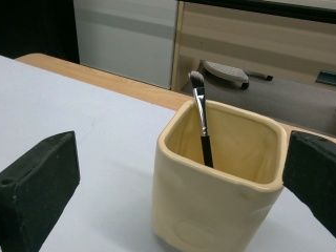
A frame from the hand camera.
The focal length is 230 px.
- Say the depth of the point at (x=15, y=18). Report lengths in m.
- Around 1.227 m.
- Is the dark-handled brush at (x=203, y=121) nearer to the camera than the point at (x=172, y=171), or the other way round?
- The point at (x=172, y=171).
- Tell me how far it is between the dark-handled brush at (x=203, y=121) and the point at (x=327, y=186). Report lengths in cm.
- Around 12.0 cm.
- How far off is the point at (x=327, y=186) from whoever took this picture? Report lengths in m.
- Around 0.072 m.
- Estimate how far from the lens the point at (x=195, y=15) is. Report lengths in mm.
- Around 1293 mm.
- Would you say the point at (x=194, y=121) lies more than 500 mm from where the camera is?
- No.
